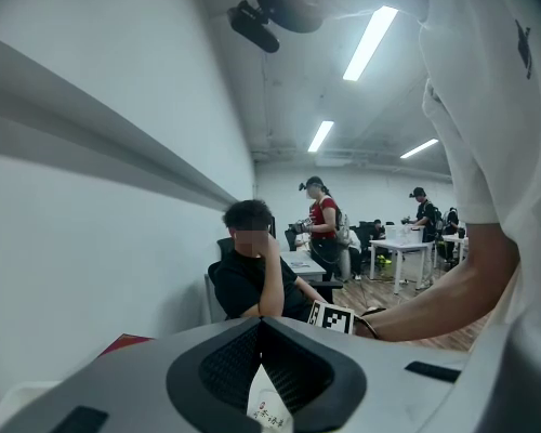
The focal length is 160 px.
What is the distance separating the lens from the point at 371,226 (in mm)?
3759

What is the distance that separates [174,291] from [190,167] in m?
0.75

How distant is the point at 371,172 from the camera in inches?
189.00

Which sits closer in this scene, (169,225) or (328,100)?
(169,225)

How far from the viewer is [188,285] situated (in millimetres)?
970

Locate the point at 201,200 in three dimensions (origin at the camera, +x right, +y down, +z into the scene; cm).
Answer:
(-59.1, -14.4, 135.0)

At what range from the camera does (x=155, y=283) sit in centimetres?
65.3

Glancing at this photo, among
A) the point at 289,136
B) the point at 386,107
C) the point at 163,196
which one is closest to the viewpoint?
the point at 163,196

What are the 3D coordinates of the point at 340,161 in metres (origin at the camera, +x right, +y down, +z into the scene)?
(1.991, -1.582, 4.484)

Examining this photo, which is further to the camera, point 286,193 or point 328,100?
point 286,193

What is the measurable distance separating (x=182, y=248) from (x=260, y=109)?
2891 mm

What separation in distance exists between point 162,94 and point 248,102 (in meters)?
2.45

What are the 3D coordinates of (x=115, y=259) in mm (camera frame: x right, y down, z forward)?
(-576, 146, 448)

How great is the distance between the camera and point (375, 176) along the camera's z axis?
477.8cm

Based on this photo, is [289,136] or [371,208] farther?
[371,208]

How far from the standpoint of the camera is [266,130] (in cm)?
345.5

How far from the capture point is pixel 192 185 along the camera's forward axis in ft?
3.90

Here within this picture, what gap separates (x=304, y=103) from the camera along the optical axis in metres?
2.68

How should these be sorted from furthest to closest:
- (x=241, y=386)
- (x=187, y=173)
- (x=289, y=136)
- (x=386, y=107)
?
(x=289, y=136)
(x=386, y=107)
(x=187, y=173)
(x=241, y=386)

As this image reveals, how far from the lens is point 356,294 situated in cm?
233.9

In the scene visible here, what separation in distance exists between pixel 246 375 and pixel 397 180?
255.38 inches

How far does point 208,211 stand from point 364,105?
332.0 cm
